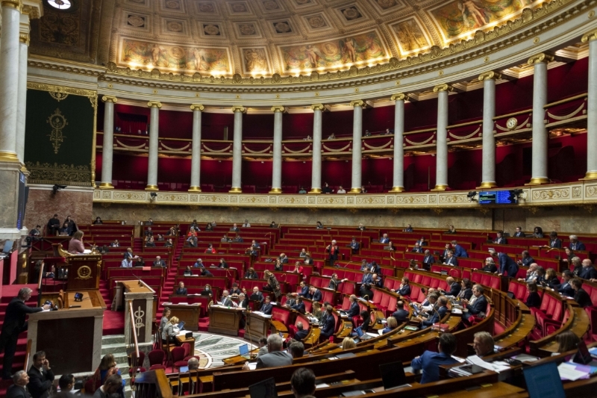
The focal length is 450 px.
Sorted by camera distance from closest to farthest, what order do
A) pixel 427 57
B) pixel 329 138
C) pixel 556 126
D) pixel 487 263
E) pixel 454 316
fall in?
pixel 454 316
pixel 487 263
pixel 556 126
pixel 427 57
pixel 329 138

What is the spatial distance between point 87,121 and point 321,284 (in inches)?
613

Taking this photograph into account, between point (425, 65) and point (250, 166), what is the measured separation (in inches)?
518

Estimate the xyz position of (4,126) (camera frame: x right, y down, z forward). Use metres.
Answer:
(-7.08, -1.74, 10.78)

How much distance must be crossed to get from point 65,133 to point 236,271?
12.0 m

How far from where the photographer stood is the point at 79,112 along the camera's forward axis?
22.8m

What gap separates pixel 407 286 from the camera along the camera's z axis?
1215 centimetres

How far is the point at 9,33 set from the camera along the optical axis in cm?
1084

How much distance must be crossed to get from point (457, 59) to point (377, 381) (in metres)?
19.7

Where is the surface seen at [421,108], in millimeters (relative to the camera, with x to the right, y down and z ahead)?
(7016, -5161, 25609)

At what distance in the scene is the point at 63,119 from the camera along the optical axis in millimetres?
22375

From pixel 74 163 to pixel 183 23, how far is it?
10268 mm

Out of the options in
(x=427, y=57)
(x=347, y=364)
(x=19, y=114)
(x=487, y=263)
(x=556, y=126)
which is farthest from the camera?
(x=427, y=57)

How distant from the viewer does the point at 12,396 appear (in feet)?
15.7

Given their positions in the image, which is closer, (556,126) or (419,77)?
(556,126)

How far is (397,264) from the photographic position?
16109mm

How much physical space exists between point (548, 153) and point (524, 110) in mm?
2305

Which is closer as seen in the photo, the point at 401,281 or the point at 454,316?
the point at 454,316

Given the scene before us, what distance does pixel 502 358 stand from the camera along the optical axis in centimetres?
450

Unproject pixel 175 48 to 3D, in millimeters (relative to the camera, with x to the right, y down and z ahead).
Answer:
(-7350, -8980, 26828)

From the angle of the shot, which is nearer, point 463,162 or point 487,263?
point 487,263

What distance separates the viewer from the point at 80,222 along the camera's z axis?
2203cm

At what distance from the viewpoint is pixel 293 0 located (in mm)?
24281
